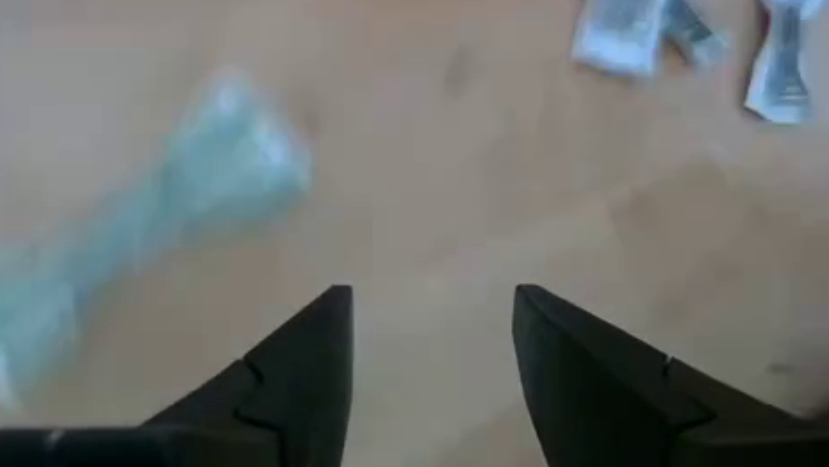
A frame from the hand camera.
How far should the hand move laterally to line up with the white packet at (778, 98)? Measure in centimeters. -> Right: 13.7 cm
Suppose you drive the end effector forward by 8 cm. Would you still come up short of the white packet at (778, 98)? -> Yes
